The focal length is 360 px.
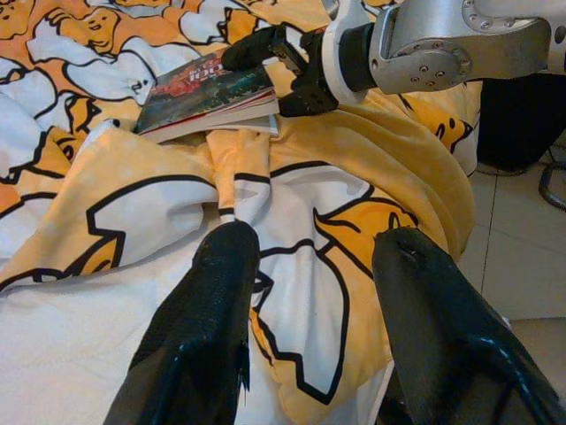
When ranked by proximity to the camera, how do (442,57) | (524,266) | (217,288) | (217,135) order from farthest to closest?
(524,266) > (217,135) > (442,57) > (217,288)

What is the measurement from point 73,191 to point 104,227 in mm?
36

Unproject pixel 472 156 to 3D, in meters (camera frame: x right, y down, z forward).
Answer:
(0.239, -0.073, 0.456)

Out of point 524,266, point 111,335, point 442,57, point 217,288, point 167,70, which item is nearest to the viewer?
point 217,288

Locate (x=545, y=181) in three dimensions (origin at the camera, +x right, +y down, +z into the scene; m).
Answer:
(0.805, -0.098, 1.106)

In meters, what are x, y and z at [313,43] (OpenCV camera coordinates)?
(0.022, -0.131, 0.276)

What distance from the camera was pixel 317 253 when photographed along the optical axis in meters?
0.306

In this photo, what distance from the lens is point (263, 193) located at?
0.300 meters

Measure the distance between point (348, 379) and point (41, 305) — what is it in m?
0.240

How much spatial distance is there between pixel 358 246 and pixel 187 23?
43.7 cm

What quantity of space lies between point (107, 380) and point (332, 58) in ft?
0.905

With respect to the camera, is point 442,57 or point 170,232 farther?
point 170,232

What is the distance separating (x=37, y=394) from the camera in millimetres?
238

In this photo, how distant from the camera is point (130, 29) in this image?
525 mm

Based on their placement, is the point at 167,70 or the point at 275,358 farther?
the point at 167,70

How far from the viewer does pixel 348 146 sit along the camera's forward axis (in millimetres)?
353

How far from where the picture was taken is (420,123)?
0.412 m

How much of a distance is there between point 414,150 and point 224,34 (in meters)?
0.332

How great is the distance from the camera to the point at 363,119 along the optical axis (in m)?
0.355

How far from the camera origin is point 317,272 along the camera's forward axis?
295 millimetres

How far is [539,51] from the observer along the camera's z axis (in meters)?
0.200

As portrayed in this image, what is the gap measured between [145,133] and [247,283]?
0.292 m
